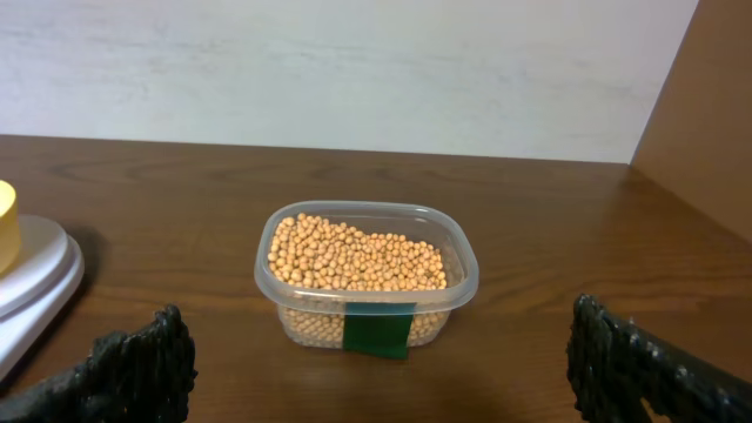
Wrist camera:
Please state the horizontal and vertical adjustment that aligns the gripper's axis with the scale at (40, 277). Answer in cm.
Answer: 24.3cm to the left, 8.9cm down
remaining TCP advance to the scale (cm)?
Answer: about 15.6cm
